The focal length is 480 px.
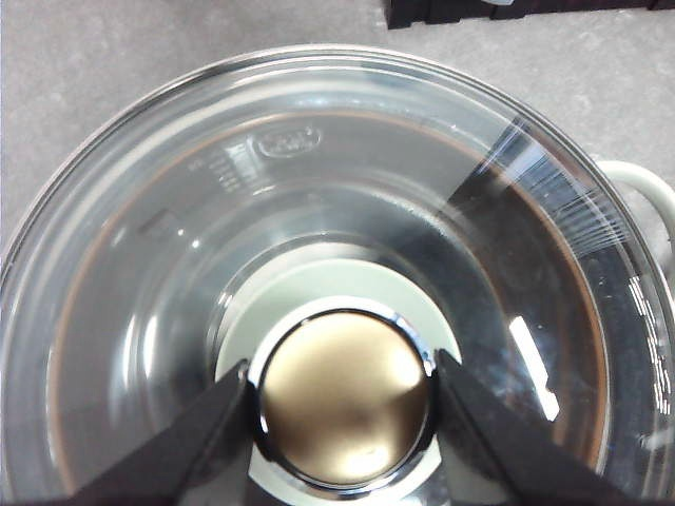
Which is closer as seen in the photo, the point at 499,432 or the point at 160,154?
the point at 499,432

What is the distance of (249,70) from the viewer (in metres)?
0.175

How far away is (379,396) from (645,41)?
36.2 cm

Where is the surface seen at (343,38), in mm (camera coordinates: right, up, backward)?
(-5, 148, -333)

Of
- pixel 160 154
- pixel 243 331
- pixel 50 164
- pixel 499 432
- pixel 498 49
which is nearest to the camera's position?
pixel 499 432

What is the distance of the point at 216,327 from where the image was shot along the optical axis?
0.867ft

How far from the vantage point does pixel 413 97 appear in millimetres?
184

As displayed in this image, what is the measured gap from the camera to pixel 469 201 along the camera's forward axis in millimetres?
219

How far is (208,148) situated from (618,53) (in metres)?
0.309

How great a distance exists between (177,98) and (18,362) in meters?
0.105

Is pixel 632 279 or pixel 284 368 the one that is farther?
pixel 632 279

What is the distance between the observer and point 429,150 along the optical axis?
0.199 meters

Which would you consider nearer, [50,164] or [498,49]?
[50,164]

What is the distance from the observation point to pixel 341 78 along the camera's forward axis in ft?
0.595

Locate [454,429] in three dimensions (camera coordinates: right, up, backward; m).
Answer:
(0.022, -0.037, -0.101)

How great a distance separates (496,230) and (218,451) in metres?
0.168

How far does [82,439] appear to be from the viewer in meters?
0.178

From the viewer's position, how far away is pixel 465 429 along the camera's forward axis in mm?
93

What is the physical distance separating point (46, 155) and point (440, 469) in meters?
0.308

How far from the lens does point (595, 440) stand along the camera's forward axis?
185 mm

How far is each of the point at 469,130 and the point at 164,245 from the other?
0.136 meters

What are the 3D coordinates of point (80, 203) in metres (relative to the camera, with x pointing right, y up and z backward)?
(-0.094, 0.017, -0.168)

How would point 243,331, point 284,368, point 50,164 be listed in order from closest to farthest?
1. point 284,368
2. point 243,331
3. point 50,164
